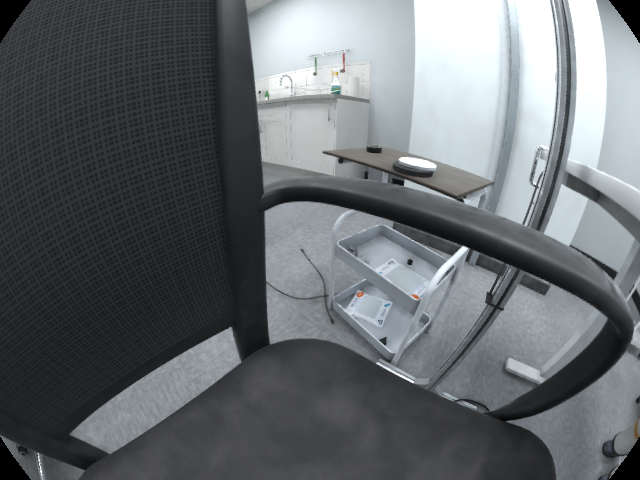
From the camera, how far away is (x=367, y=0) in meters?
1.38

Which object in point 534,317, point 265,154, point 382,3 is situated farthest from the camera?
point 265,154

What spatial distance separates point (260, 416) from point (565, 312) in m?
1.63

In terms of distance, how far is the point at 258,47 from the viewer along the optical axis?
253.1 cm

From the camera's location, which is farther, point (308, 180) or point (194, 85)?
point (308, 180)

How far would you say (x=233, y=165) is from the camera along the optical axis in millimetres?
168

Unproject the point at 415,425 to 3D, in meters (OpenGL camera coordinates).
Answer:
(0.096, -0.186, -0.159)

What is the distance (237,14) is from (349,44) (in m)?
2.60

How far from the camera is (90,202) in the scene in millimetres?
93

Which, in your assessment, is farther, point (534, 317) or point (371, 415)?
point (534, 317)

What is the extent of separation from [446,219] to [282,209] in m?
1.69

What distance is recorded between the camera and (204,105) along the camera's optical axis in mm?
136

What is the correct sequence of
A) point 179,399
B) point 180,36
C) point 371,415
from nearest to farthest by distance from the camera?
1. point 180,36
2. point 371,415
3. point 179,399

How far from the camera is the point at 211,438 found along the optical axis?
0.467ft

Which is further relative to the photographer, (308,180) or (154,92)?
(308,180)

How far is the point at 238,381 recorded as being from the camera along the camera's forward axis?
207 millimetres

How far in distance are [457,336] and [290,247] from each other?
98.7cm

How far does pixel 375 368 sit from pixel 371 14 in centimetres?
281.7

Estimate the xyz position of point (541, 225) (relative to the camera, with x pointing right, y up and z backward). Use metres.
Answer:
(0.348, 0.023, -0.234)

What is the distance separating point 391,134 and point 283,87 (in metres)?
1.71

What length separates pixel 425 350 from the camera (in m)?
0.72

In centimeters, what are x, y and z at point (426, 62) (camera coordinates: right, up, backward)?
(57.6, 95.9, -86.1)

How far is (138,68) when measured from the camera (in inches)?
3.45
